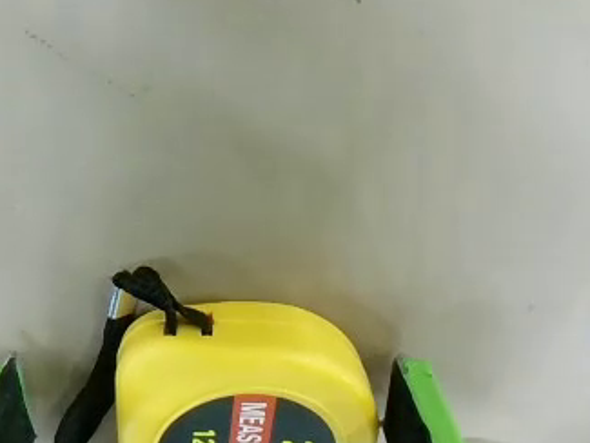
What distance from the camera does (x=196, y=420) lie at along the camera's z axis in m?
0.130

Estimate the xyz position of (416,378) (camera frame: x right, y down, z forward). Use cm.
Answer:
(2.7, 3.4, 14.1)

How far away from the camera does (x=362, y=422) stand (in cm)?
13.8

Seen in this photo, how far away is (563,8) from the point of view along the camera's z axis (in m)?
0.126

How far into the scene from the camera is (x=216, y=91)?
0.407ft

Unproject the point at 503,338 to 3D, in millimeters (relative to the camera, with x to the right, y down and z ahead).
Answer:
(53, 30, 160)

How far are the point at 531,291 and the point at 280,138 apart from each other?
0.243 ft

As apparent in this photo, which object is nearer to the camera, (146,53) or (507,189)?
(146,53)

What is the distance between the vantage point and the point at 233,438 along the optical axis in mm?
133

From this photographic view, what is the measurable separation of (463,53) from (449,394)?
87 millimetres

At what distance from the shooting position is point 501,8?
0.124m

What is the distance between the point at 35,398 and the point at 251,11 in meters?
0.105

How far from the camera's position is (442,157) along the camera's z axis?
0.447 feet

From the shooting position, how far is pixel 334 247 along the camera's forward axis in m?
0.142

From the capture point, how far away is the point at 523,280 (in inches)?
6.02

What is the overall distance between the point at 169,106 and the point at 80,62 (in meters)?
0.019

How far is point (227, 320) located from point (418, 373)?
0.044 meters

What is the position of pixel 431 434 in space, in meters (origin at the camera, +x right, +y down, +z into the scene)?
(0.025, 0.038, 0.113)
